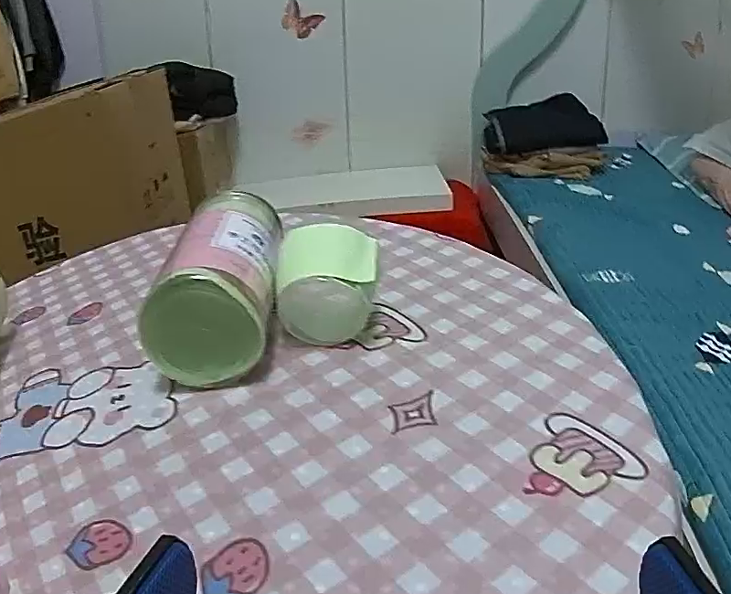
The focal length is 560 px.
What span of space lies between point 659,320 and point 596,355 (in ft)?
2.076

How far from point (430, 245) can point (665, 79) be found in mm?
1587

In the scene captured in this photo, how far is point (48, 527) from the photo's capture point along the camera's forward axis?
0.702ft

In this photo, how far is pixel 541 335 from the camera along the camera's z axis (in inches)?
12.14

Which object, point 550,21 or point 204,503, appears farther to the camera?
point 550,21

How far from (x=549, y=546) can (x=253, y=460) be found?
0.437 feet

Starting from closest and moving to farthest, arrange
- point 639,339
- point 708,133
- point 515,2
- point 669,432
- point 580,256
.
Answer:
point 669,432, point 639,339, point 580,256, point 708,133, point 515,2

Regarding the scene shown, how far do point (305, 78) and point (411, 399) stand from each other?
4.920ft

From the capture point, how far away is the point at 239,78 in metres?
1.568

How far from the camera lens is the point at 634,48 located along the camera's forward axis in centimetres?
150.7

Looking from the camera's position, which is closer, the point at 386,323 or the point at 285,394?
the point at 285,394

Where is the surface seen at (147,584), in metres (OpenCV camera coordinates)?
(-0.041, 0.050, 0.088)

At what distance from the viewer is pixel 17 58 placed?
3.830 feet

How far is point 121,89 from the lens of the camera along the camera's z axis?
982mm

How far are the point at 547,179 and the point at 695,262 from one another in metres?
0.511

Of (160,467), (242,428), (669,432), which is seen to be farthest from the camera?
(669,432)

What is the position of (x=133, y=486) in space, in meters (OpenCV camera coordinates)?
(-0.108, 0.083, 0.233)

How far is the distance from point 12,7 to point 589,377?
5.320 feet

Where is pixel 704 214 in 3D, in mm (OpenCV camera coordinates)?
(828, -235, 1216)

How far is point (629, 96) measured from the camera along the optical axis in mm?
1585

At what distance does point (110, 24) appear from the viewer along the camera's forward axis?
144.6 centimetres

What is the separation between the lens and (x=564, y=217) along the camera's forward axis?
1187 millimetres

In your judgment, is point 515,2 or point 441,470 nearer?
point 441,470
